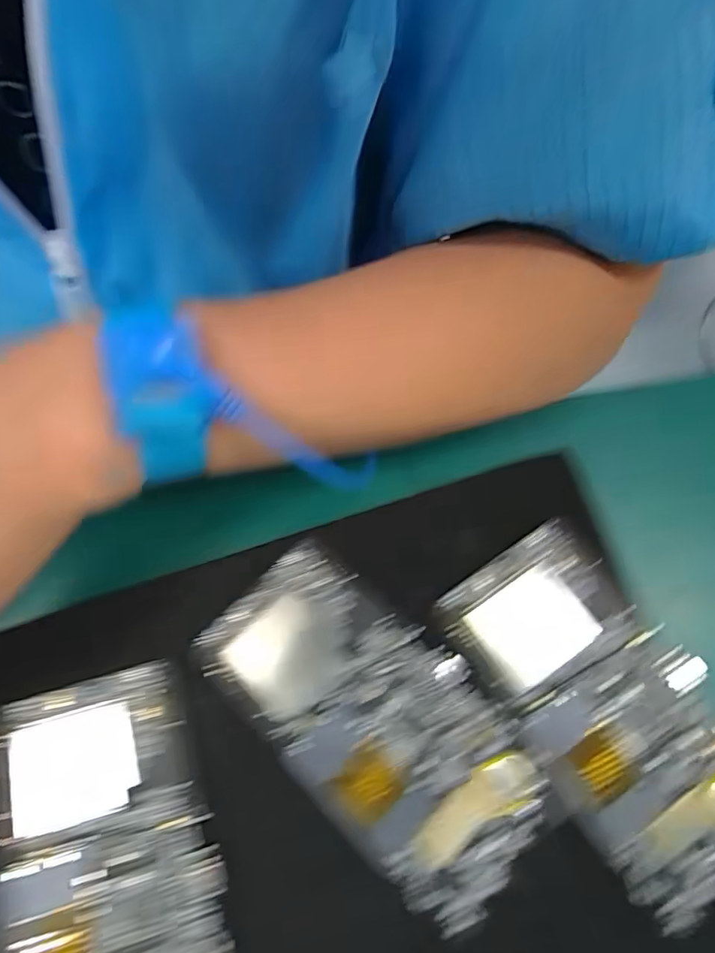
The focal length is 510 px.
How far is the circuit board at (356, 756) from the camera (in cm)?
21.4
